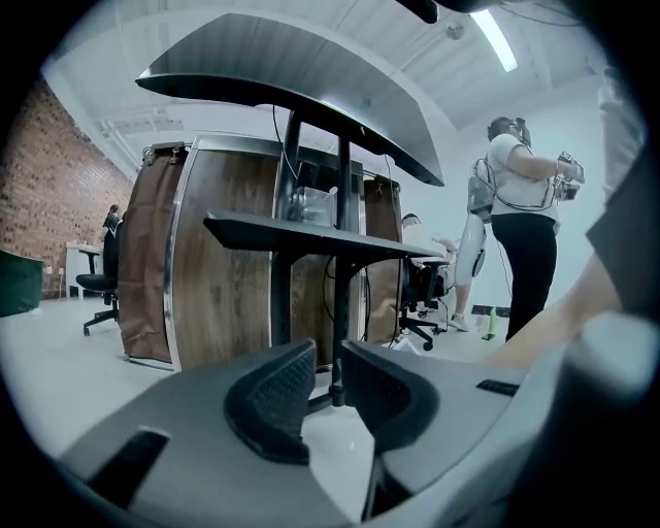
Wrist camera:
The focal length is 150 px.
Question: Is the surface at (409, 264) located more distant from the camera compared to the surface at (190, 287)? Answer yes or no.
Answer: Yes.

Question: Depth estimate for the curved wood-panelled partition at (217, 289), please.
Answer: Approximately 46.3 cm.

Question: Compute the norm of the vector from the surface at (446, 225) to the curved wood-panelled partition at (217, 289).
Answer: About 290.2 cm.

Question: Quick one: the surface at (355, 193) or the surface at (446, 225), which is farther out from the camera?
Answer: That's the surface at (446, 225).

